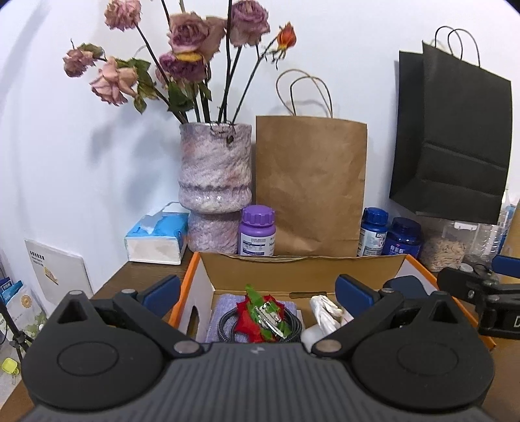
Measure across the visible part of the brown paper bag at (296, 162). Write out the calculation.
Real size ~ 20.0 cm
Edge pixels: (255, 161), (365, 164)
Apparent size = sqrt((365 - 255)**2 + (164 - 161)**2) = 110 px
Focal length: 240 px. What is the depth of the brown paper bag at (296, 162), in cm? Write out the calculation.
Distance = focal length * real size / apparent size = 240 * 20.0 / 110 = 43.6 cm
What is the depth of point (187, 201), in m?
0.394
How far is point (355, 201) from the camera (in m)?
0.415
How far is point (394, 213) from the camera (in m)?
0.486
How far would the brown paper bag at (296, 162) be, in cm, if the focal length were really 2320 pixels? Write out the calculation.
Distance = focal length * real size / apparent size = 2320 * 20.0 / 110 = 421.8 cm
